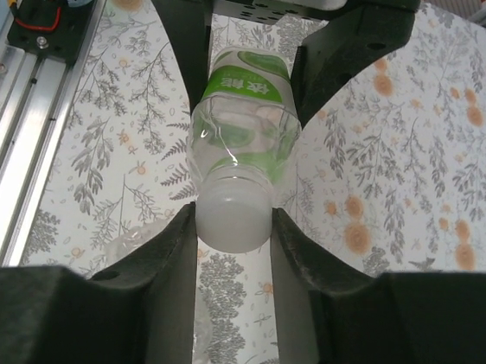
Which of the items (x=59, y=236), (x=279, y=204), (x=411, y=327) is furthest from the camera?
(x=279, y=204)

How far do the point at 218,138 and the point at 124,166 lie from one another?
0.247 m

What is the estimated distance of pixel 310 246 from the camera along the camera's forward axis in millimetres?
99

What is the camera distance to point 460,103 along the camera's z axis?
0.607 meters

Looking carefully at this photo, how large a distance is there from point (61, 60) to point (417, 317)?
1.423 feet

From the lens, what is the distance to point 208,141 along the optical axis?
0.163 metres

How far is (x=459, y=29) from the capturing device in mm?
665

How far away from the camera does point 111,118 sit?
384mm

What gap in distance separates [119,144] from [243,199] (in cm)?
28.5

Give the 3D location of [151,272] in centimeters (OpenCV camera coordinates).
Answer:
(-2.1, 2.1, 7.9)

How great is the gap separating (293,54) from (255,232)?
42.2 cm

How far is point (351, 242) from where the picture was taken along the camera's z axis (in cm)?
45.2

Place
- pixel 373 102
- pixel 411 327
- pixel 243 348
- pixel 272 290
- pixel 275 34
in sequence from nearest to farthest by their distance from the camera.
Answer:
1. pixel 411 327
2. pixel 243 348
3. pixel 272 290
4. pixel 275 34
5. pixel 373 102

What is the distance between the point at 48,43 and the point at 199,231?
1.149 feet

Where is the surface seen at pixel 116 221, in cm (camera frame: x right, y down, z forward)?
(-13.4, 4.1, 35.9)

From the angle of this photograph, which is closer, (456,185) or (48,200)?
(48,200)

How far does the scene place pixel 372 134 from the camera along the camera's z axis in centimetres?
51.3

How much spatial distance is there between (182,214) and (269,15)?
11.8 cm

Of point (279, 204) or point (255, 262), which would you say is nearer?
point (255, 262)

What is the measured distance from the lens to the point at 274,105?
172mm

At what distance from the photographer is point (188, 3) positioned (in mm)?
128

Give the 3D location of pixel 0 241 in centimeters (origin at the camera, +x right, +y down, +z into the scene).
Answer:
(-23.0, 5.6, 31.9)
